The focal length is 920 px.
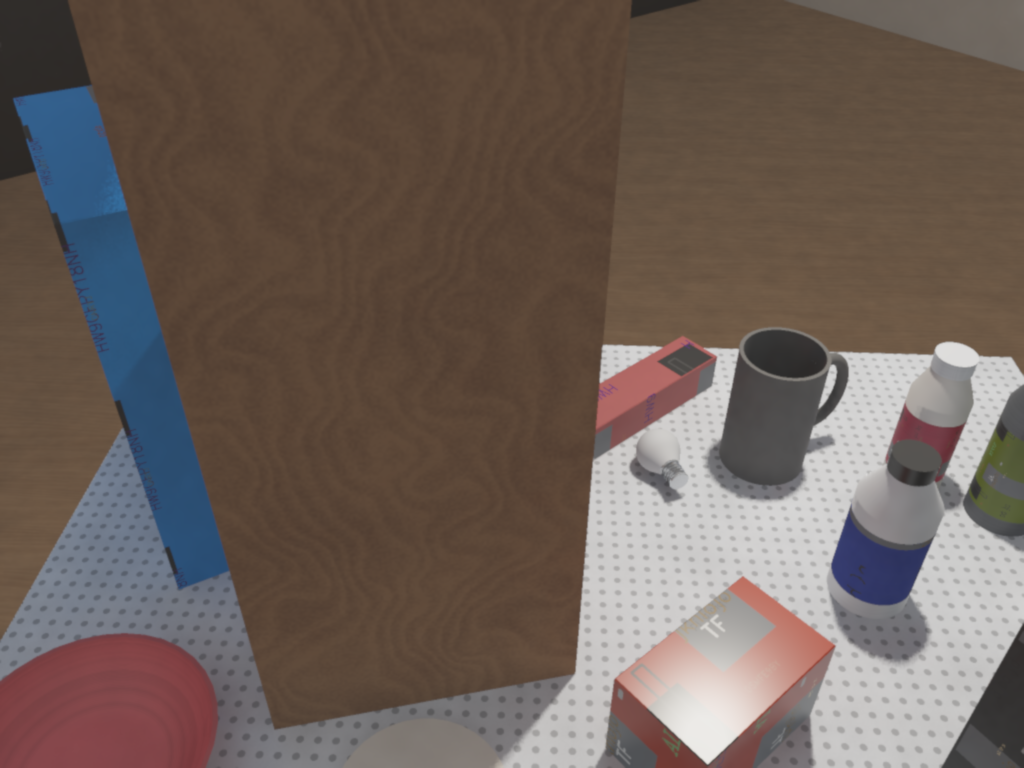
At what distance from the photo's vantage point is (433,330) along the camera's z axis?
41.3 cm

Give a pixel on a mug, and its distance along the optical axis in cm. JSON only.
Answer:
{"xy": [777, 403], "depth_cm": 69.1}

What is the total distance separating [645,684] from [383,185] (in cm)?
31.6

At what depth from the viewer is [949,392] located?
675 millimetres

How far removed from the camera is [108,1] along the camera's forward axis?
0.304 meters

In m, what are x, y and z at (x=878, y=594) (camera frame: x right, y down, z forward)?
(0.250, 0.143, 0.625)

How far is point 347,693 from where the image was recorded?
0.565 meters

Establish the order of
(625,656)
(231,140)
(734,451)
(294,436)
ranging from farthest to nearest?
(734,451) → (625,656) → (294,436) → (231,140)

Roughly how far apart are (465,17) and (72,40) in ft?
8.425

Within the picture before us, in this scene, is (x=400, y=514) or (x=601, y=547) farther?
(x=601, y=547)

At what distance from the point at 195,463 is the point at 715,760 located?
36.7 cm

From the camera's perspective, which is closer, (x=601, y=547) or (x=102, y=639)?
(x=102, y=639)

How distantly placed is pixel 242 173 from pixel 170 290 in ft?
0.198

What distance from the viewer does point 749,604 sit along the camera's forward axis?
55.9 cm

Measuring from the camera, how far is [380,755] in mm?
555

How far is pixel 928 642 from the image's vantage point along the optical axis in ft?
2.054

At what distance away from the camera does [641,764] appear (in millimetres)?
535

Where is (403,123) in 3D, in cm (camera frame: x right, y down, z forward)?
(-4.1, -10.0, 35.1)
